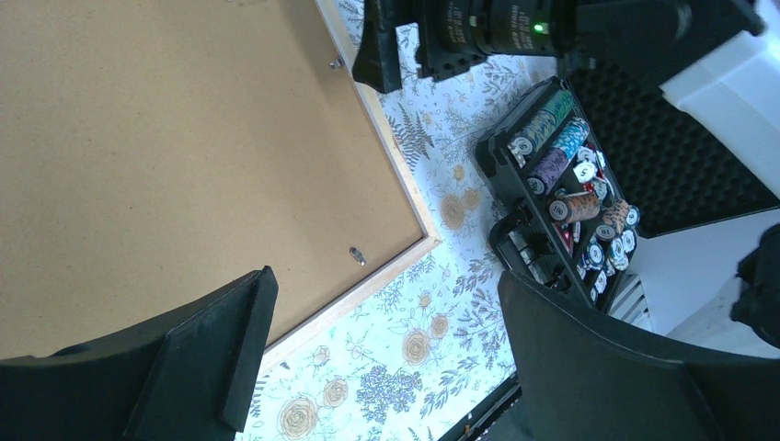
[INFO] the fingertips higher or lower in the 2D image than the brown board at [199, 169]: lower
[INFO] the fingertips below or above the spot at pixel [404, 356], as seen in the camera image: above
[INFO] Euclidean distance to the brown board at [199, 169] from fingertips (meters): 0.250
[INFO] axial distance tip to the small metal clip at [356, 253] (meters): 0.159
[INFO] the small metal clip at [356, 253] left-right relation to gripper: left
